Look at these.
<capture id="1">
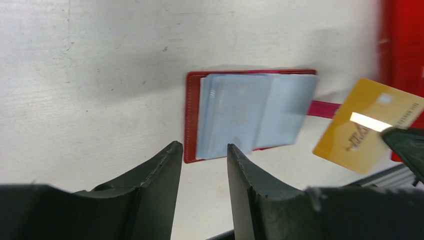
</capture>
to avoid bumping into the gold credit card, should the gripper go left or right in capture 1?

left

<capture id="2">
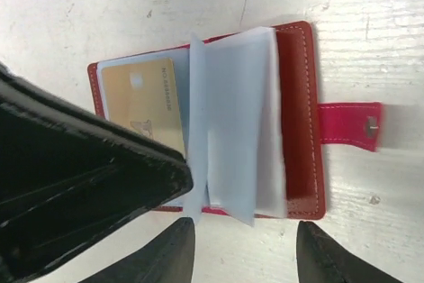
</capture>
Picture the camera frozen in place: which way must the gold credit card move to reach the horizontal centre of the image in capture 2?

right

